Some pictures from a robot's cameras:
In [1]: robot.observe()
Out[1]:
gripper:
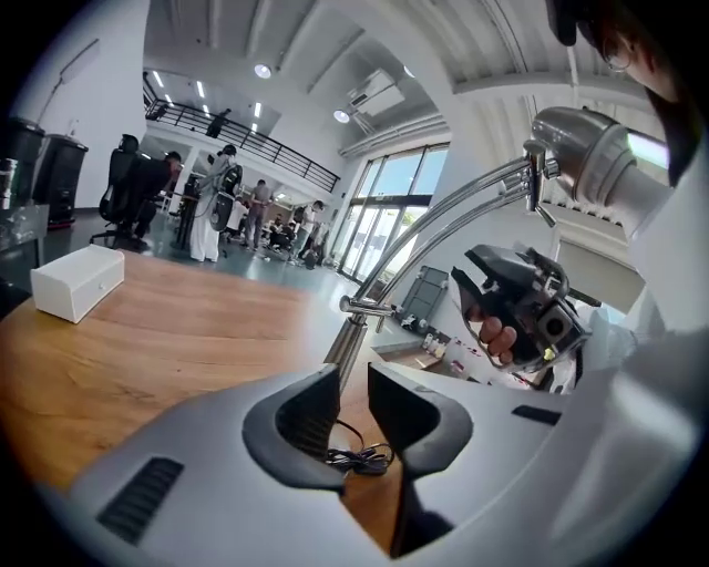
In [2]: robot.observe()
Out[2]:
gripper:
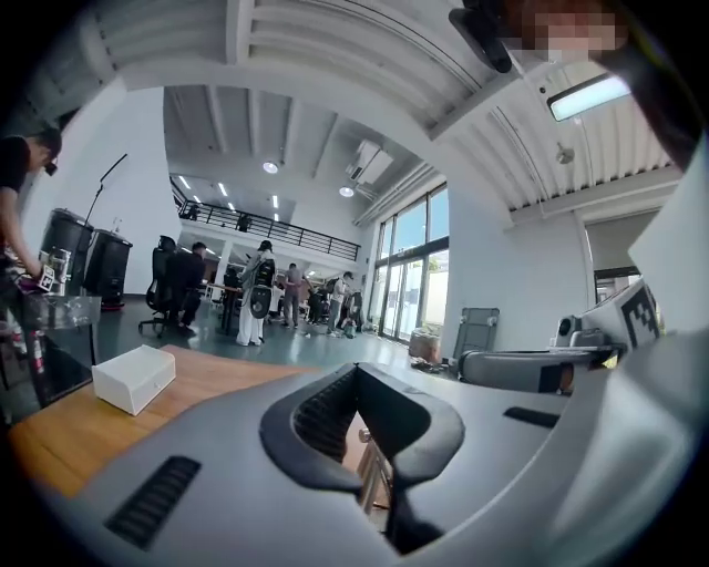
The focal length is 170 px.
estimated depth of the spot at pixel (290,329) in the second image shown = 3.86 m.
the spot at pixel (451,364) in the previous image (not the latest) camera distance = 2.23 m.
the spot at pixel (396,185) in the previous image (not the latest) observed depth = 4.55 m.
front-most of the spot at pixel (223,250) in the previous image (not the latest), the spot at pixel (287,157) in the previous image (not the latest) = The spot at pixel (223,250) in the previous image (not the latest).
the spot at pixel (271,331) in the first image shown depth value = 0.46 m.
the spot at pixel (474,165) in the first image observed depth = 2.49 m.
